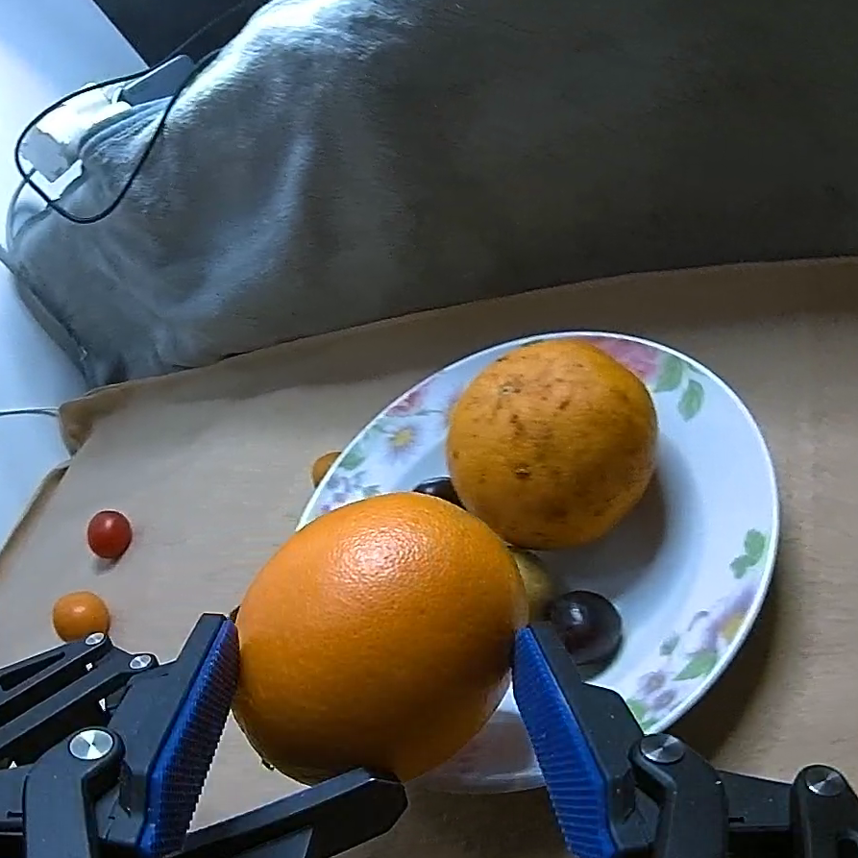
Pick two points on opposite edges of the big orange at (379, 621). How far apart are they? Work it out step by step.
True size ≈ 5.9 cm
Opposite edges: (379, 496), (379, 770)
Apparent size = 770 − 496 = 274 px
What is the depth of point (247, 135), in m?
0.259
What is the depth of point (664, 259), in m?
0.228
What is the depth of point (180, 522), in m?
0.357
